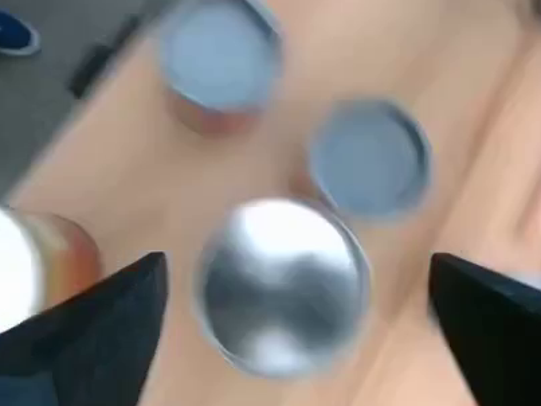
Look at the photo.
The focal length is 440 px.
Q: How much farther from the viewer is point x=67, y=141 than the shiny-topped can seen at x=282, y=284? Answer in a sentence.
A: The offset in depth of point x=67, y=141 relative to the shiny-topped can seen at x=282, y=284 is 3 inches.
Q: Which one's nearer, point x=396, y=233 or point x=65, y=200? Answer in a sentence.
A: The nearer to the camera, of point x=396, y=233 and point x=65, y=200, is point x=65, y=200.
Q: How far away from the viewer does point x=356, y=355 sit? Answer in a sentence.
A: From the viewpoint of this photo, point x=356, y=355 is 16 inches away.
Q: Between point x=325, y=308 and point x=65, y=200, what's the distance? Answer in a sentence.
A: The actual distance between point x=325, y=308 and point x=65, y=200 is close to 7 inches.
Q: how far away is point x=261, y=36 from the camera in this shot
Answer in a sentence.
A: In this image, the depth of point x=261, y=36 is roughly 9 inches.
